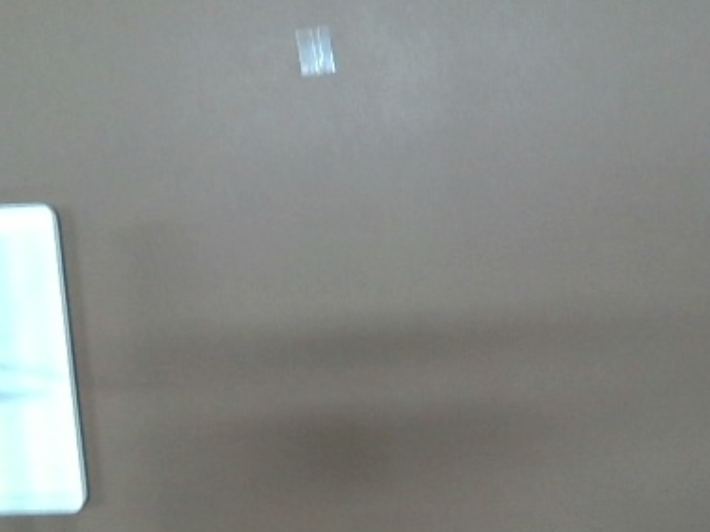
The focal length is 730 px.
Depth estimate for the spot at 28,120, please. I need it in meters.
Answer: 0.537
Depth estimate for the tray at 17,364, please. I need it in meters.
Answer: 0.553
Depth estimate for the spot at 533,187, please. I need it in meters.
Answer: 0.531
